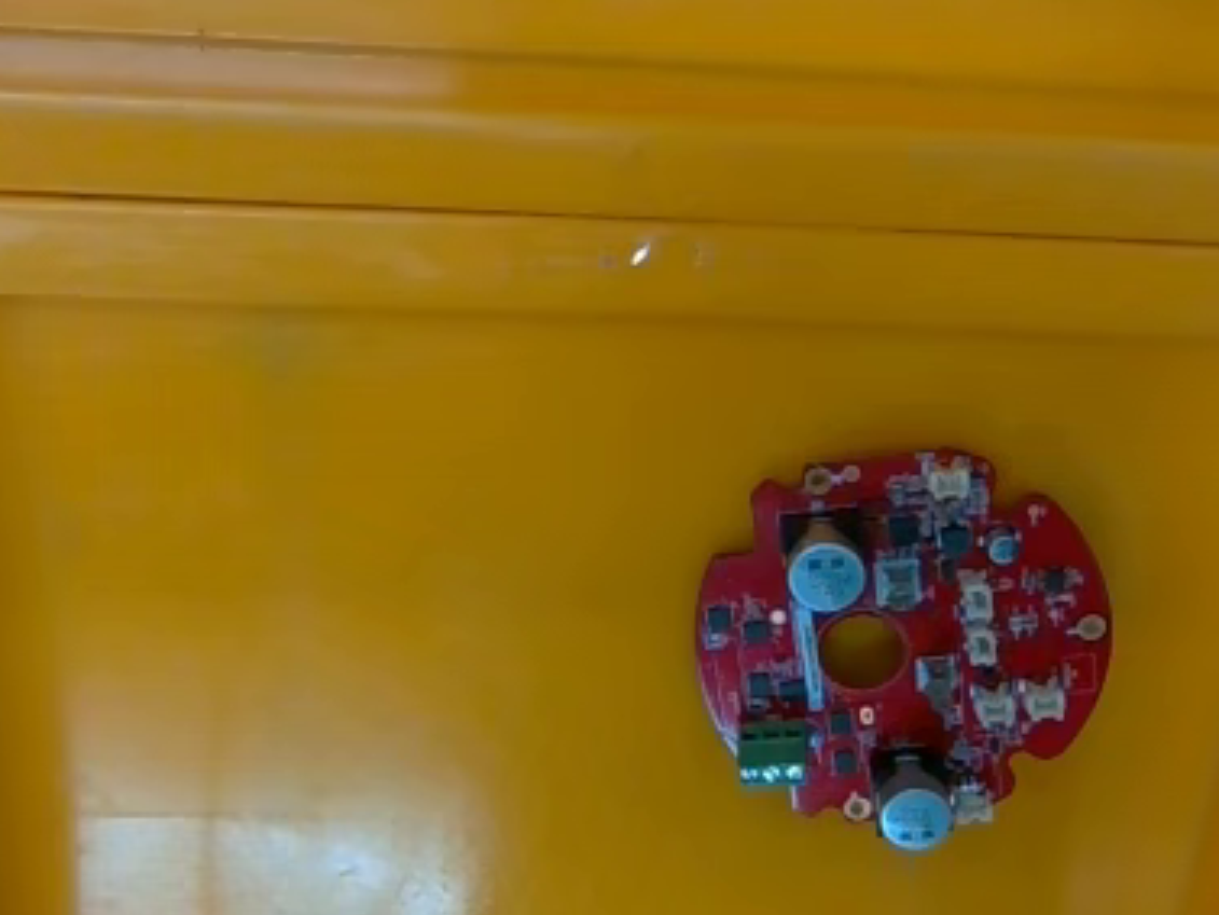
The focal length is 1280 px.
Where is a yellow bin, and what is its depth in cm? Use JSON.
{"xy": [360, 118], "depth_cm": 18.6}
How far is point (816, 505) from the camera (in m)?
0.27
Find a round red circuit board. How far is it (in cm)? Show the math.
Position in the image: (981, 635)
Edge pixels: (731, 553), (1078, 727)
Apparent span = √((1078 − 731)² + (727 − 553)²) = 388 px
True span ≈ 8.8 cm
Distance = focal length × true span ÷ apparent span = 1280 × 8.8 ÷ 388 = 29.0 cm
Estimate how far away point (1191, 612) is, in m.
0.29
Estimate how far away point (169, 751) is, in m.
0.29
